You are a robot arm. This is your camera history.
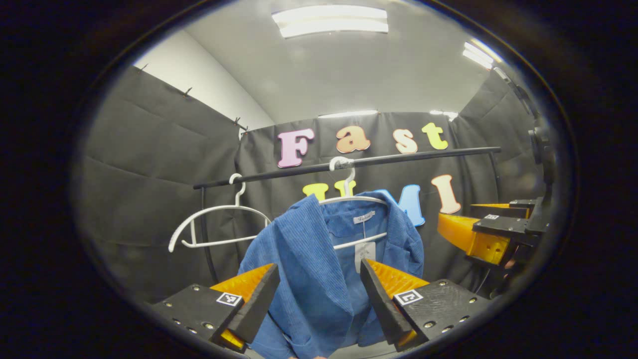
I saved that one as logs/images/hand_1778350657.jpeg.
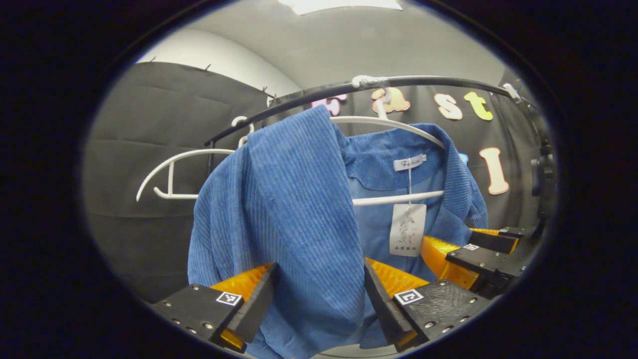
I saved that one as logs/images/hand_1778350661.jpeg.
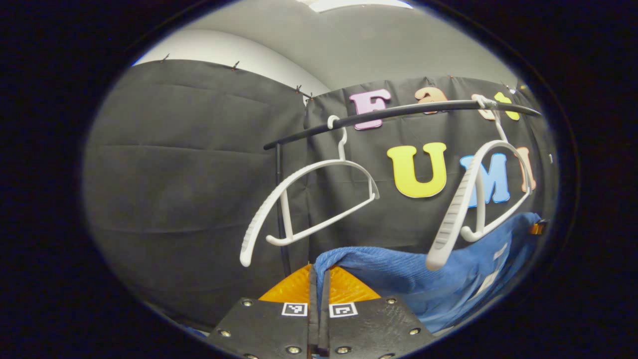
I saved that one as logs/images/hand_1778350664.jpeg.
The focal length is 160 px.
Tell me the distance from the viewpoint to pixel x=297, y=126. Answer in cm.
~107.9 centimeters
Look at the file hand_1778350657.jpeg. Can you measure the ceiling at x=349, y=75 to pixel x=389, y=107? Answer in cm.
~99.7 centimeters
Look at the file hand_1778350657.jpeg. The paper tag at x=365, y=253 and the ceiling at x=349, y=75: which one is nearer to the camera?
the paper tag
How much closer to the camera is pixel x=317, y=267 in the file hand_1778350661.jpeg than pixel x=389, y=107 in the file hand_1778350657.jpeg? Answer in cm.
221.0 centimeters
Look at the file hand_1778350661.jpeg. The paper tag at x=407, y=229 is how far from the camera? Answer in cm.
~17.9 centimeters
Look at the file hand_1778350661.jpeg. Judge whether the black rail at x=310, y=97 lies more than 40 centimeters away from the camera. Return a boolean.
false
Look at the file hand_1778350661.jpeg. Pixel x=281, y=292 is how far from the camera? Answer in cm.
~11.0 centimeters
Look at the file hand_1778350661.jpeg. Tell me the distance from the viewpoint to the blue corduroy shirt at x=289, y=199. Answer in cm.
~10.7 centimeters
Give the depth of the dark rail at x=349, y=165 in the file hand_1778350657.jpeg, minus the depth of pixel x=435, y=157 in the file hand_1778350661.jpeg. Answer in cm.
15.9 centimeters
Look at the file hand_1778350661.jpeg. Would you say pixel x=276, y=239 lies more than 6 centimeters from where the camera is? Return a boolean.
true
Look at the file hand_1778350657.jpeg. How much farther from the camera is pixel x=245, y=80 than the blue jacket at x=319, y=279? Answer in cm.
~171.6 centimeters
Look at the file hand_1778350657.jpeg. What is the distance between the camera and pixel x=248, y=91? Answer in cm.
~217.7 centimeters
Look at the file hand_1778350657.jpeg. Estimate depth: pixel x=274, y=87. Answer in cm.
~212.2 centimeters
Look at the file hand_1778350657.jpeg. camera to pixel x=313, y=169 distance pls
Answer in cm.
~35.3 centimeters
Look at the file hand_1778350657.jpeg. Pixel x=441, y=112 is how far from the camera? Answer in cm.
~90.9 centimeters
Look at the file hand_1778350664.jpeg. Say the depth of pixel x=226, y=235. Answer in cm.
~60.9 centimeters
